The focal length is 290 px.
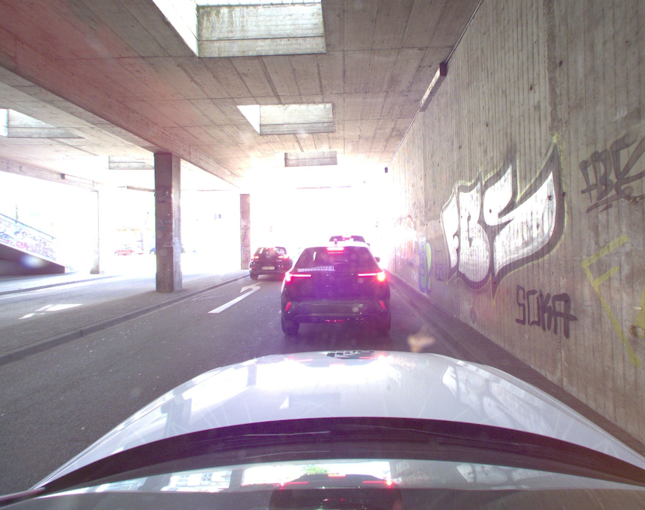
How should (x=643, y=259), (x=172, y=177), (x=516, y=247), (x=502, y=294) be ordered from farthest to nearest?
1. (x=172, y=177)
2. (x=502, y=294)
3. (x=516, y=247)
4. (x=643, y=259)

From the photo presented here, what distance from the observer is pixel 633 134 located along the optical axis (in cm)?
183

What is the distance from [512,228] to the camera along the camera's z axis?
3.35m

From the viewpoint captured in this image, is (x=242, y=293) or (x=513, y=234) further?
(x=242, y=293)

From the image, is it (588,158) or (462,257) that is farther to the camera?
(462,257)

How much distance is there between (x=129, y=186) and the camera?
17.4 m

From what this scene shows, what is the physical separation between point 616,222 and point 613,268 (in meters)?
0.35

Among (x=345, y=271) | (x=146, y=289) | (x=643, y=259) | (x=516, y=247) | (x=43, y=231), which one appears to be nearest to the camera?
(x=643, y=259)

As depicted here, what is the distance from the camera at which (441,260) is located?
6112 millimetres

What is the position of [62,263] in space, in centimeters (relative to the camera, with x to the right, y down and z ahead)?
(-1366, 38, 1673)

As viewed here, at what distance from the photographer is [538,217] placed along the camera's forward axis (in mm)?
2873

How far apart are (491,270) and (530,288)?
2.79 ft

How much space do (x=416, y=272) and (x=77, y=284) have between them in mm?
14168

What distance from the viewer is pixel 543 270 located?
9.32 feet

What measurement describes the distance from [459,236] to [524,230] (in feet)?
6.22

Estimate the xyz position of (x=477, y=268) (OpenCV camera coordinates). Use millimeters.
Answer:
(2412, 202, 4344)

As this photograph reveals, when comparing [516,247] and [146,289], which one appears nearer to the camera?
[516,247]

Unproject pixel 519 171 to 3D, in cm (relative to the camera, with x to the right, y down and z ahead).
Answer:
(230, -95, 315)

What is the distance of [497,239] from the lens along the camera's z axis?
3.74 meters

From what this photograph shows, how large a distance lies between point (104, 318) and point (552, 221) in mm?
7358

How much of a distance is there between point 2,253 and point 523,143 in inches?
835

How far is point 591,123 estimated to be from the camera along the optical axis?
217 cm

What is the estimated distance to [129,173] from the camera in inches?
559
